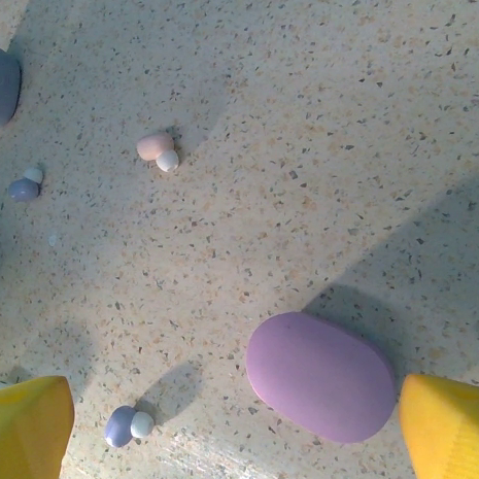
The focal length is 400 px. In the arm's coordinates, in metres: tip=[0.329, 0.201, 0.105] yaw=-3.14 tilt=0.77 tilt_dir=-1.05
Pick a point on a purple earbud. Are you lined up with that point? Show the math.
Purple earbud: pixel (127, 424)
Where the gripper would land if lowered vertically: (313, 368)
Error right in the picture ~ -0.103 m
Error up in the picture ~ -0.034 m
Picture right, in the arm's axes = (cos(yaw), sin(yaw)) = (cos(-3.14), sin(-3.14)) = (-1.000, -0.002)
Picture up, in the arm's axes = (-sin(yaw), cos(yaw)) = (0.002, -1.000)
Move = error right * picture right + error up * picture up = -0.103 * (-1.000, -0.002) + (-0.034) * (0.002, -1.000) = (0.103, 0.034) m
Target = tip + move = (0.329, 0.201) + (0.103, 0.034) = (0.432, 0.235) m
Distance to move = sqrt(0.103**2 + 0.034**2) = 0.108 m
Lined up (within 0.02 m)? 0.108 >= 0.02, so no
